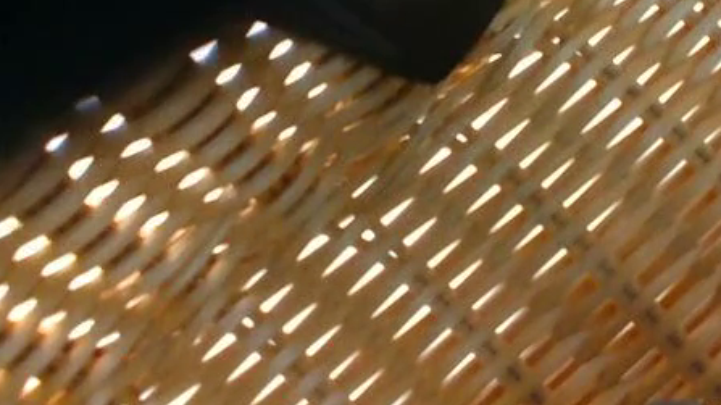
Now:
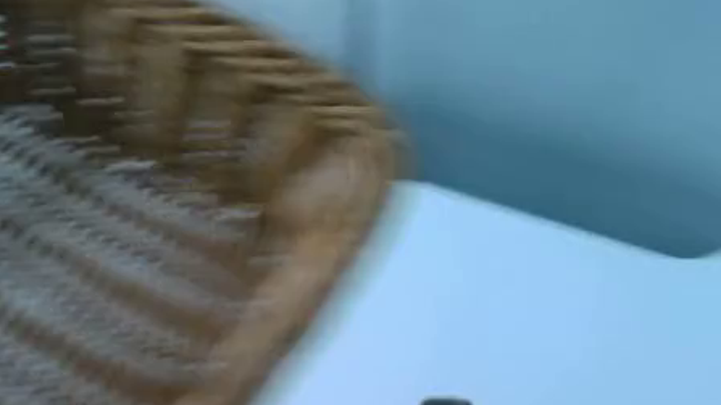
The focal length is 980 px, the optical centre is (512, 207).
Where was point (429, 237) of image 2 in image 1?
out of view
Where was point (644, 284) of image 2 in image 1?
out of view
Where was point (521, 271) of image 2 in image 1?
out of view
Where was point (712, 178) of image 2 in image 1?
out of view
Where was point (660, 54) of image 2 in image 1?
out of view
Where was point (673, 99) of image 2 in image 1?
out of view
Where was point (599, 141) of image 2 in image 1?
out of view
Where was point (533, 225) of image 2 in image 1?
out of view
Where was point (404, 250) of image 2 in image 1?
out of view
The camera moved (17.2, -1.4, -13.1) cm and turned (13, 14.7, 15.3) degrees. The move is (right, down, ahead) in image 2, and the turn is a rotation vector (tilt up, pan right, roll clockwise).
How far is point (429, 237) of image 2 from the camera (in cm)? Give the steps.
Match in image 1: out of view, so can't triangulate
Depth by eye ≈ 57.0 cm
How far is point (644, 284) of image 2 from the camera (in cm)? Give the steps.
Match in image 1: out of view, so can't triangulate
Depth by eye ≈ 56.4 cm
